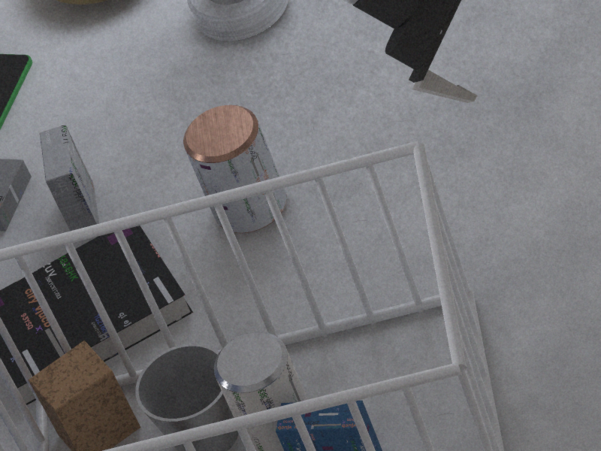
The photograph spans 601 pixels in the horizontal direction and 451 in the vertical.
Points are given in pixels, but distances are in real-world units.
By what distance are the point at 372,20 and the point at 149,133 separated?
0.843 feet

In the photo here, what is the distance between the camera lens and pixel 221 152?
94.50 inches

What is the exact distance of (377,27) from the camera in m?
2.623

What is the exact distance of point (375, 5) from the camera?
85.77 inches

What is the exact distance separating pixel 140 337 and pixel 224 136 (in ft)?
0.673

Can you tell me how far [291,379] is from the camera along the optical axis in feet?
7.246

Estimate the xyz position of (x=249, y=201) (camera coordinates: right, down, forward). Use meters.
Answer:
(-0.049, -0.023, 2.441)

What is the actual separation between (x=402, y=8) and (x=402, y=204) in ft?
1.042

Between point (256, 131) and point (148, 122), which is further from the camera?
point (148, 122)

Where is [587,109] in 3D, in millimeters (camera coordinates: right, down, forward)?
(276, -112, 2468)

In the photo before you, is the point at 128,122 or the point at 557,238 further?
the point at 128,122

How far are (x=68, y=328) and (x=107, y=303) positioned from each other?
0.143ft

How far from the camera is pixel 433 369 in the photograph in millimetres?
2028

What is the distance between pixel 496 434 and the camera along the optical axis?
7.292 ft

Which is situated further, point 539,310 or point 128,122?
point 128,122

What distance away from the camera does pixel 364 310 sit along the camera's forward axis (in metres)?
2.344

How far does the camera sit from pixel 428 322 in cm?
234.2
